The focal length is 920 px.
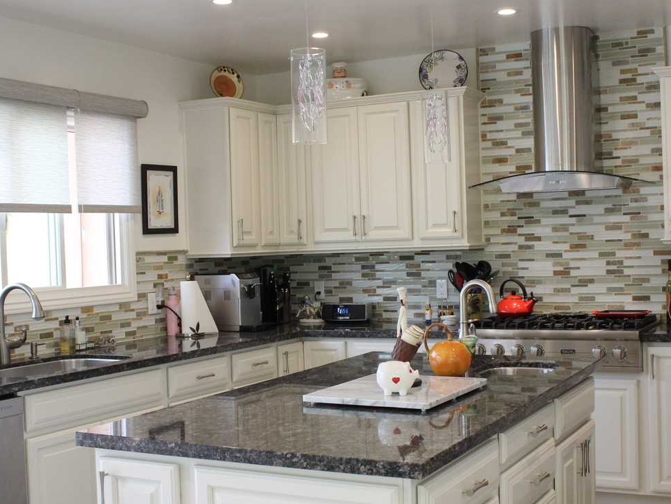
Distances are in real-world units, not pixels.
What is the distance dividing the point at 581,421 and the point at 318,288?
2839 mm

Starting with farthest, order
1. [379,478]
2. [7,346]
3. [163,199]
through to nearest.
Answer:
[163,199] > [7,346] > [379,478]

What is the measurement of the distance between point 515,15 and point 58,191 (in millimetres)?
2479

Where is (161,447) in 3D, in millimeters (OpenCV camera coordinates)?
(-443, 495, 2329)

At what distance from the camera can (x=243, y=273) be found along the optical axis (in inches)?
226

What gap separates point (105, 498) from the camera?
2.47 meters

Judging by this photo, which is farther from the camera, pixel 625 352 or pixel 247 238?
pixel 247 238

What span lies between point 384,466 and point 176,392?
2.48 m

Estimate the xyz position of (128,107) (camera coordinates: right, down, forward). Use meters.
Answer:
(-1.10, -0.77, 4.92)

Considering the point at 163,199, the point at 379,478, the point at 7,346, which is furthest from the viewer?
the point at 163,199

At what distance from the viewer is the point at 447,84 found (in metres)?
5.46

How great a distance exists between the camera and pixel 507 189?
17.2 ft

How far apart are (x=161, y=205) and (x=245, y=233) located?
512 mm

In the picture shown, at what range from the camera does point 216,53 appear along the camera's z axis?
536cm

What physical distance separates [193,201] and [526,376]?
8.90 feet

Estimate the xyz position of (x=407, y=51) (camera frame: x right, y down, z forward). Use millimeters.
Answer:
(431, -1200, 5599)

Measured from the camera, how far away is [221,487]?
2.31 m

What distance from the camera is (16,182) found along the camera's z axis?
4.31 m

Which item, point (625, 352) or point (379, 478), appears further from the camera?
point (625, 352)

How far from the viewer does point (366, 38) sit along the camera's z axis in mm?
5147

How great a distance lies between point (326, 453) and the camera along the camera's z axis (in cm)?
215

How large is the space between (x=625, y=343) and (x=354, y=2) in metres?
2.11
